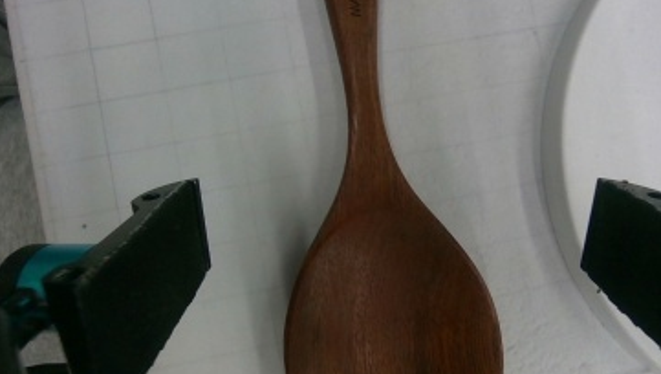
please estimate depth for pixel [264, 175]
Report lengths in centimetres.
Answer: Around 14.8 centimetres.
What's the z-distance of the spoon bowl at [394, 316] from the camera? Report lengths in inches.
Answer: Roughly 5.3 inches.
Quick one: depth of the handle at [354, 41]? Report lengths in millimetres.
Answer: I'd estimate 135 millimetres.
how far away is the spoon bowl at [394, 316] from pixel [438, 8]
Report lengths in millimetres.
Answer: I'd say 115 millimetres.
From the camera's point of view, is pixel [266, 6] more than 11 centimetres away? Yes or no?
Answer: yes
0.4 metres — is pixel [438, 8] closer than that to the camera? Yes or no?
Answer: yes
